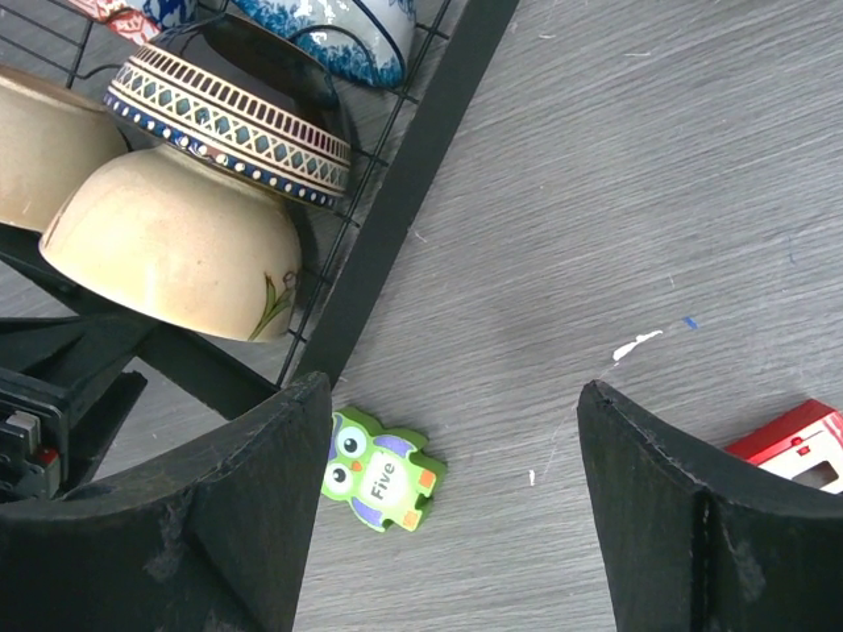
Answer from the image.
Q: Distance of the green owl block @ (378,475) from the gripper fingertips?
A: 18.0 centimeters
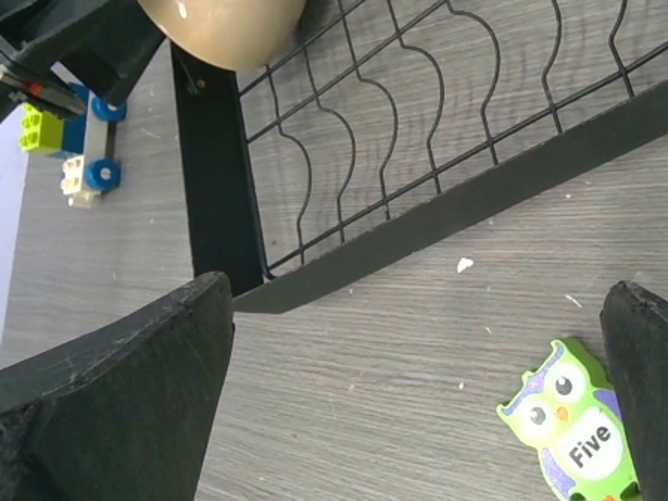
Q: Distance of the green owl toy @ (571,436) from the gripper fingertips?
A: 16.4 centimeters
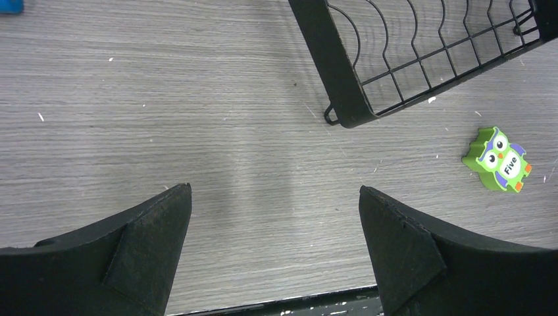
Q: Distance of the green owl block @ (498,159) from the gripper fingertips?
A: 28.8 centimeters
